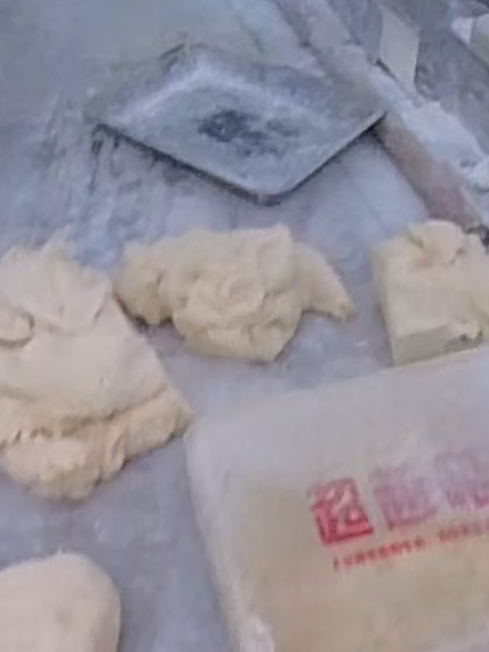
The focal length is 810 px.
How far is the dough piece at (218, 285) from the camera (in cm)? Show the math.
Opposite edges: (119, 299), (345, 286)
Actual size: about 23.0 cm
Size in pixels = sqrt((345 - 119)^2 + (299 - 286)^2) = 226 px
Distance = focal length * actual size / size in pixels = 810 * 23.0 / 226 = 82.4 cm
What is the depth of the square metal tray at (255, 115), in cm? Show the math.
Opposite edges: (94, 103), (382, 115)
Actual size: about 39.3 cm
Size in pixels = sqrt((382 - 94)^2 + (115 - 103)^2) = 288 px
Distance = focal length * actual size / size in pixels = 810 * 39.3 / 288 = 110.5 cm
